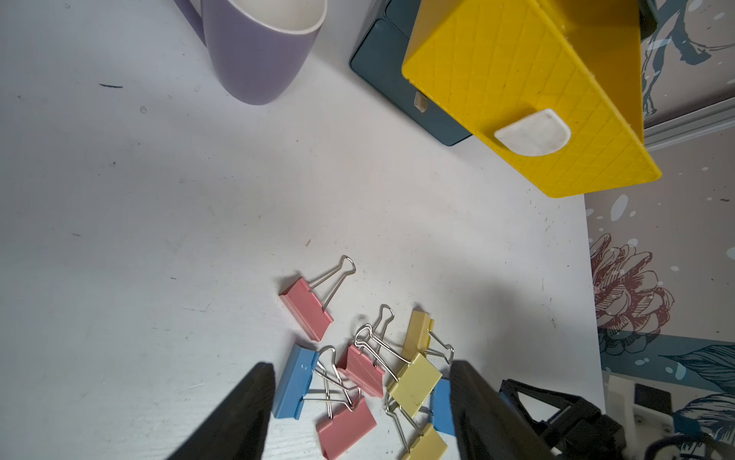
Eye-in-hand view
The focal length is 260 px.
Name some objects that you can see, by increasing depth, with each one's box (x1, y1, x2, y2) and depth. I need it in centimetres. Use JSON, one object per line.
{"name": "yellow plastic box", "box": [402, 0, 661, 197], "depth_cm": 14.0}
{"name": "purple mug", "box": [174, 0, 327, 105], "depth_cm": 17.9}
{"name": "blue binder clip", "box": [273, 343, 358, 420], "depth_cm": 22.1}
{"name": "pink binder clip", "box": [317, 397, 377, 460], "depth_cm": 23.6}
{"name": "pink binder clip", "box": [279, 255, 356, 342], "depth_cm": 23.7}
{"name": "pink binder clip", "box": [337, 304, 395, 398], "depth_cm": 25.1}
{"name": "yellow binder clip", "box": [354, 324, 442, 417], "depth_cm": 26.6}
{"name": "blue binder clip", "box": [430, 379, 456, 436], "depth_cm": 29.0}
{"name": "yellow binder clip", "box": [401, 310, 454, 365], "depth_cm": 29.1}
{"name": "dark teal case", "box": [350, 0, 471, 146], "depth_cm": 30.1}

